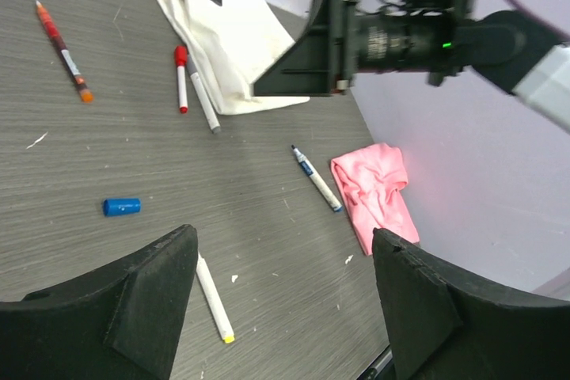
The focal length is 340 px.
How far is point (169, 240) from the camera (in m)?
0.123
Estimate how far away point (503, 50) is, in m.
0.297
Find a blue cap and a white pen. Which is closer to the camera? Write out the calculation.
Blue cap: at (118, 207), depth: about 32.6 cm
White pen: at (307, 166), depth: about 57.1 cm
Depths: 32.6 < 57.1
Answer: blue cap
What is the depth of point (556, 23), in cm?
60.8
